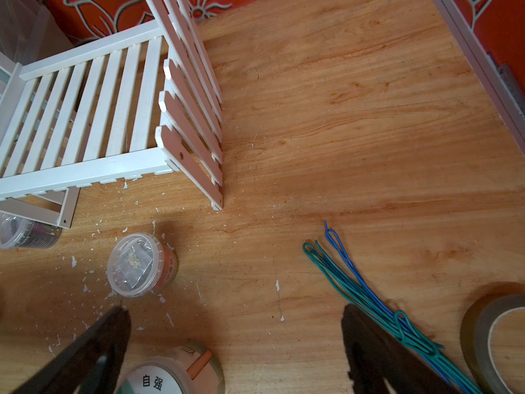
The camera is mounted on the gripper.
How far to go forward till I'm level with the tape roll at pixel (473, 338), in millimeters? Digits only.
62
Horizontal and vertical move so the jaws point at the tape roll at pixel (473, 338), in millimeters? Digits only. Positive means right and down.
215, 110
